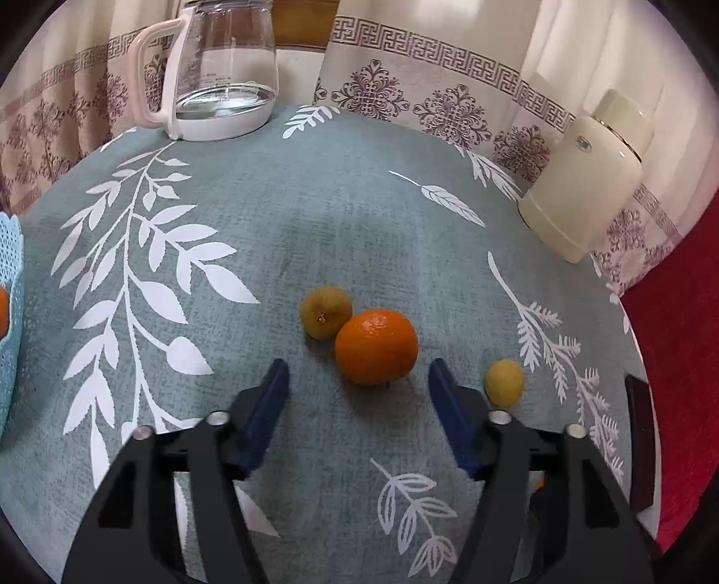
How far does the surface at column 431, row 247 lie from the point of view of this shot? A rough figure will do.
Around 210 mm
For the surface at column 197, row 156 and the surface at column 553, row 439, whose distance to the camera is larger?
The surface at column 197, row 156
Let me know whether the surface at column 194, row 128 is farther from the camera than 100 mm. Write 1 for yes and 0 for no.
1
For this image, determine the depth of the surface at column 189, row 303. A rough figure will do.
Around 136 mm
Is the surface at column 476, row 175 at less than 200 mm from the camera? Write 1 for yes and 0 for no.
0
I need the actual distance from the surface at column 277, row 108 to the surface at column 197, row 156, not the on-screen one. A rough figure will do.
Around 183 mm
